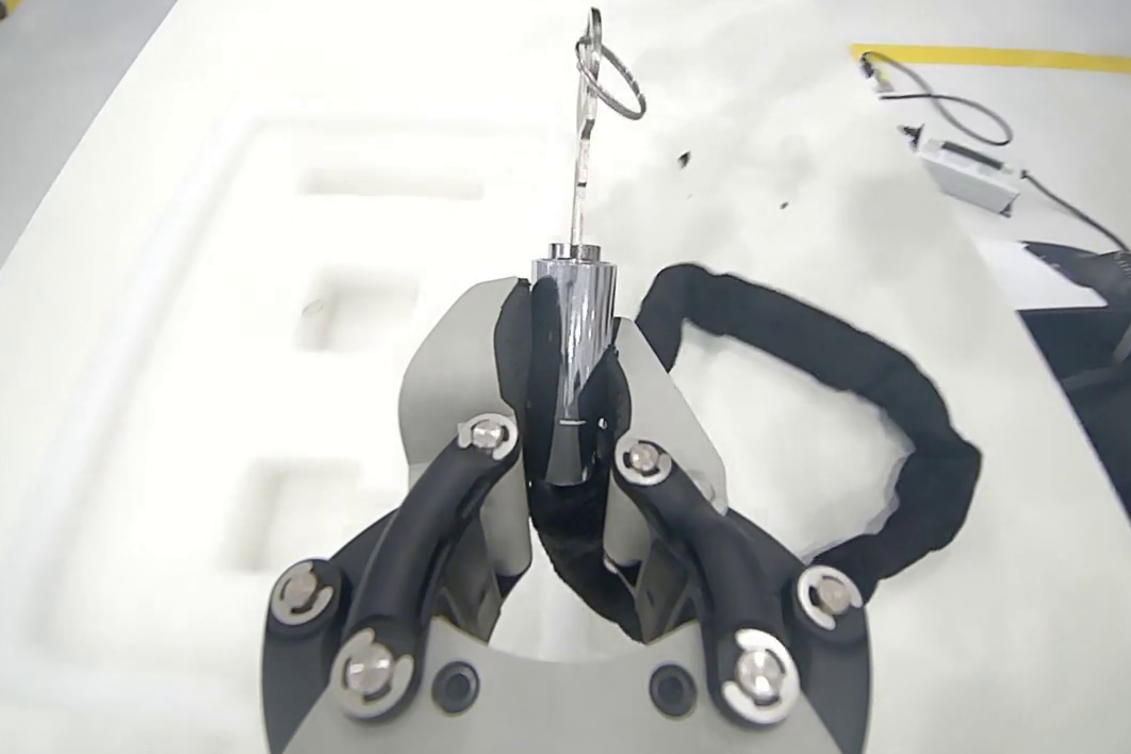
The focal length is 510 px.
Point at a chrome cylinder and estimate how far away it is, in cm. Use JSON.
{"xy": [571, 283], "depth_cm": 10.9}
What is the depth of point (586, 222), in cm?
31.6
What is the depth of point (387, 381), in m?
0.214
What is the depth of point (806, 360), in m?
0.262
